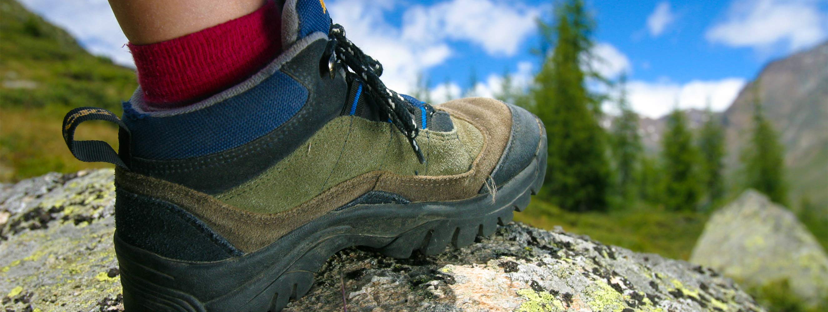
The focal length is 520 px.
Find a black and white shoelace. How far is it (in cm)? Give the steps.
Position in the image: (374, 84)
Endpoints: (330, 32), (424, 161)
Apparent size = sqrt((424 - 330)^2 + (161 - 32)^2) = 160 px
True size: about 10.5 cm
Distance from the camera = focal length * true size / apparent size = 520 * 10.5 / 160 = 34.1 cm
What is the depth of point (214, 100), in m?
0.29
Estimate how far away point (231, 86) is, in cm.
29.9
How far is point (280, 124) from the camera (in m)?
0.30
